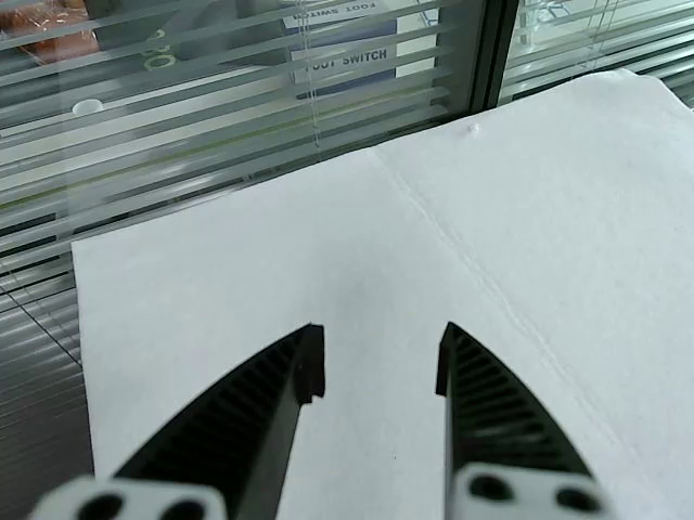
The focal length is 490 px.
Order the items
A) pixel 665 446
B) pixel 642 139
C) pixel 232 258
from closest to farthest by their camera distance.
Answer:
pixel 665 446 < pixel 232 258 < pixel 642 139

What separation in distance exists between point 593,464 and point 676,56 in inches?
21.42

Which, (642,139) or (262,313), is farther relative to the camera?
(642,139)

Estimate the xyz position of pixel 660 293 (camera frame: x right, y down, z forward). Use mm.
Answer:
(220, 24, 345)

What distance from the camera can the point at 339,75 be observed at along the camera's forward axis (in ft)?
1.620

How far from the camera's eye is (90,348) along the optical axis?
33.7 cm

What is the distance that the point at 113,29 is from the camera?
0.396 metres

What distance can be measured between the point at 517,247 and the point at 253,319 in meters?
0.206

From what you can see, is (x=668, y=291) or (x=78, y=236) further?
(x=78, y=236)

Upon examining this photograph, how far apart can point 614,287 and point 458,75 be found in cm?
29.6

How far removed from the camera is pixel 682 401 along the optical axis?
298 millimetres

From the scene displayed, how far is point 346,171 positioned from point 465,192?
105mm

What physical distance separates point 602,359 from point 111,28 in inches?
17.36

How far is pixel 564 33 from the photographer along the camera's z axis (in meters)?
0.544

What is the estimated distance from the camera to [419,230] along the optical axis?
390 mm

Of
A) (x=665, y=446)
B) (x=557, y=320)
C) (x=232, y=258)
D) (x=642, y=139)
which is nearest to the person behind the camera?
(x=665, y=446)

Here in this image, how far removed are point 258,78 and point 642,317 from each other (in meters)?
0.381

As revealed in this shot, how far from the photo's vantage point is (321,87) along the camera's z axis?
49.7 centimetres

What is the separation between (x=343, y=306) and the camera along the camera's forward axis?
13.79 inches

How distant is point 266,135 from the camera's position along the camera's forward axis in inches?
19.89

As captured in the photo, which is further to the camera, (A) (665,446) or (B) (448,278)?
(B) (448,278)

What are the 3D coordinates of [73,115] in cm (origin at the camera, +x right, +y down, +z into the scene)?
(-23.7, -12.5, 42.6)

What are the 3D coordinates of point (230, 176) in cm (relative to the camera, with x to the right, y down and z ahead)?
(-12.0, -8.5, 50.2)
